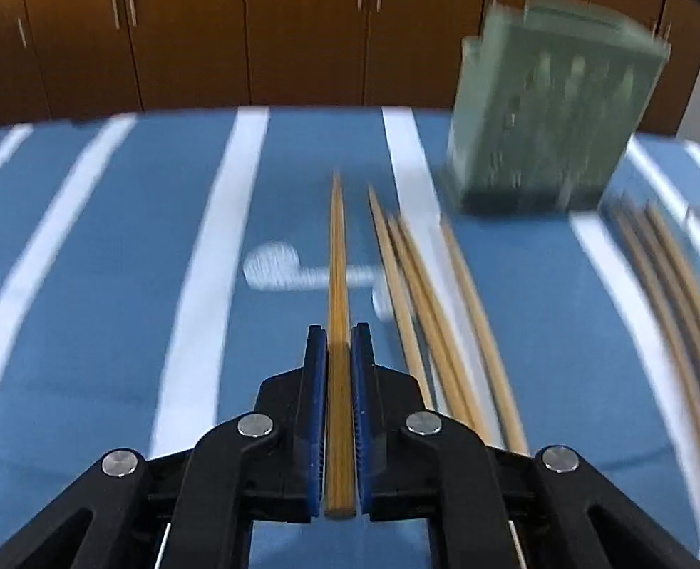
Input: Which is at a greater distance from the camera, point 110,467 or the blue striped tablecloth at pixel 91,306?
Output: the blue striped tablecloth at pixel 91,306
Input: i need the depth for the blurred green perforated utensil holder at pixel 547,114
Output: 0.234 meters
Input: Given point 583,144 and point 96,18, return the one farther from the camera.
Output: point 96,18
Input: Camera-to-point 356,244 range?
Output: 0.272 meters
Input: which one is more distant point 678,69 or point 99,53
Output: point 678,69
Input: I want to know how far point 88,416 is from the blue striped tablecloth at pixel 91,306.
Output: 0.071 meters
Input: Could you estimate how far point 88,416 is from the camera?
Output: 0.181 meters
